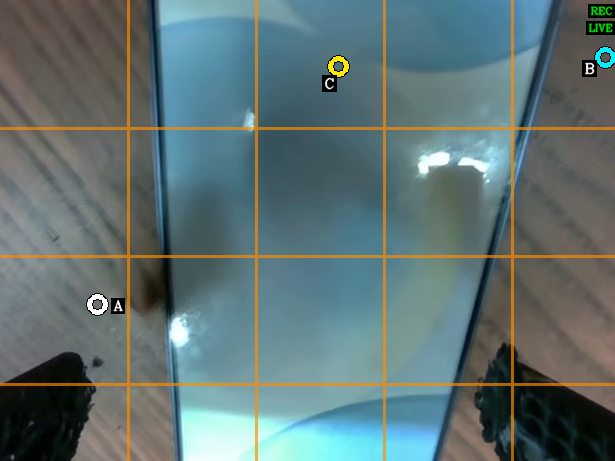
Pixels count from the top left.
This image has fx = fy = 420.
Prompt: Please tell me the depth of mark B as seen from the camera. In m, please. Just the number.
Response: 0.089

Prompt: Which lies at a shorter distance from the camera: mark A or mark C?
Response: mark C

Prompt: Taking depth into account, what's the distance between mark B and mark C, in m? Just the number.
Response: 0.058

